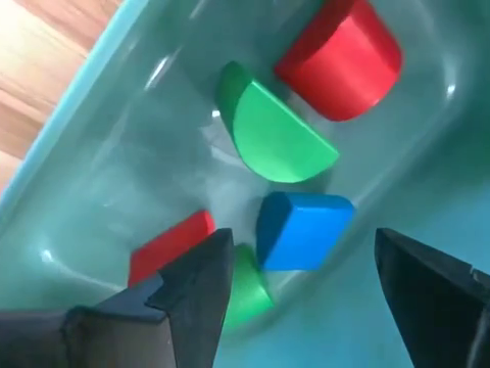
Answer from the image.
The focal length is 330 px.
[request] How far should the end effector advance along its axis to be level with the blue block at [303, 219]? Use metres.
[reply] 0.025
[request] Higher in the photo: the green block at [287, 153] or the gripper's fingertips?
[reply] the green block at [287, 153]
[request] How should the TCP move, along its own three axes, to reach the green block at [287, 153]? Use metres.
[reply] left by 0.007, up by 0.027 and forward by 0.008
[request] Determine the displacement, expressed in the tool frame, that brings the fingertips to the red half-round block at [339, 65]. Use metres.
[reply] right by 0.009, up by 0.054 and forward by 0.015
